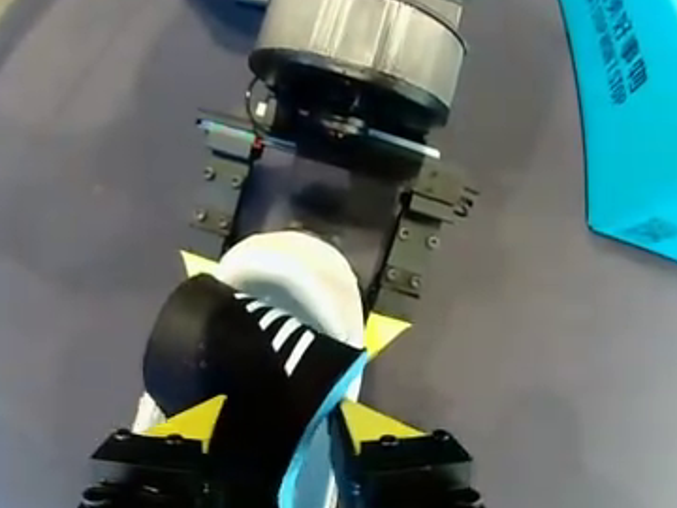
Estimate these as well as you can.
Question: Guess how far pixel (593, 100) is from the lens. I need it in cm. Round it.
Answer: 25 centimeters

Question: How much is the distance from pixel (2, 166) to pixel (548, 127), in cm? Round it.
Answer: 46 centimeters

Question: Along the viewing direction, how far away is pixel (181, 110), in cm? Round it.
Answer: 26 centimeters

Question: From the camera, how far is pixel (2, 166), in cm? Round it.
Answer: 25 centimeters

